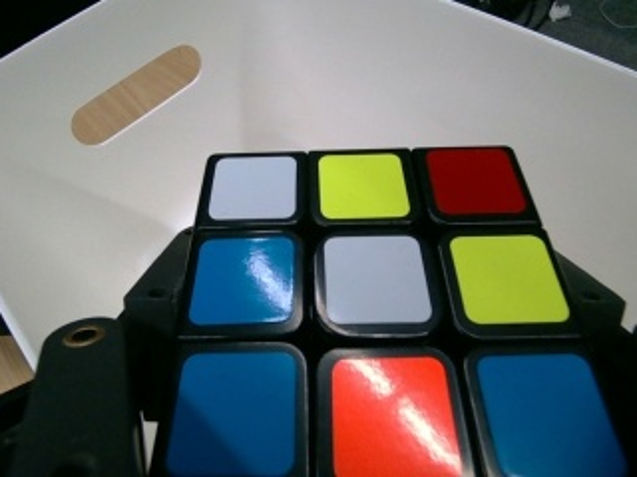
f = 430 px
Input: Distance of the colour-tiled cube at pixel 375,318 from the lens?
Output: The depth is 2.7 inches.
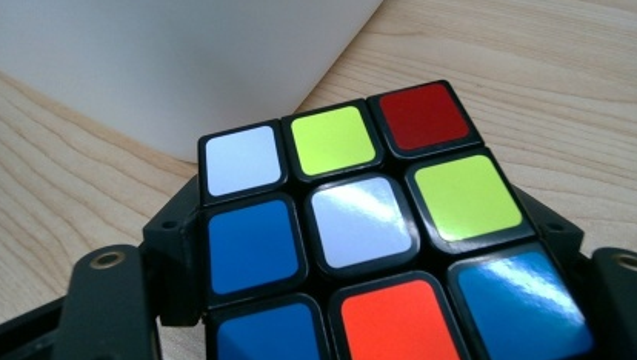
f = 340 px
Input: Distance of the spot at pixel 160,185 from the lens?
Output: The depth is 5.3 inches.
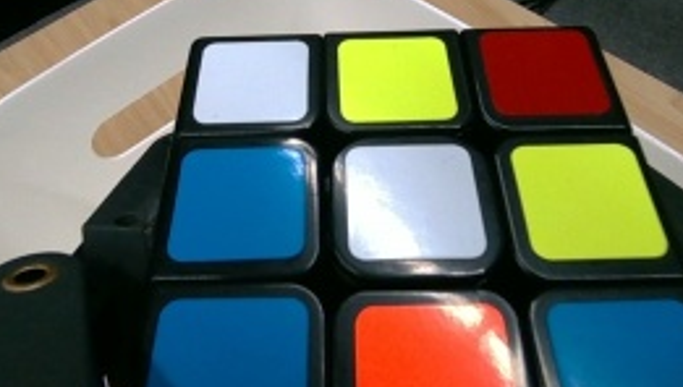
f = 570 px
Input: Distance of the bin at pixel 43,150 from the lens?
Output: The depth is 9.4 inches.
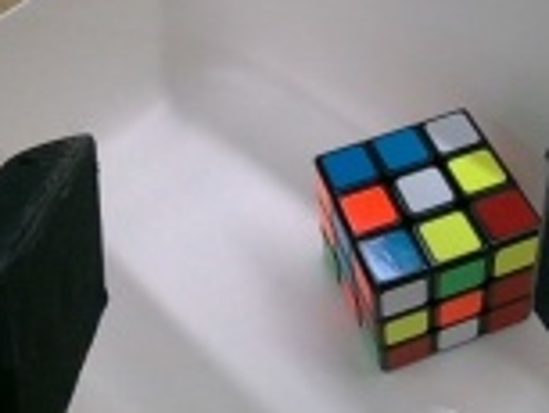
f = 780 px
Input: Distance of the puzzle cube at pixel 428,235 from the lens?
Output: The depth is 9.4 inches.
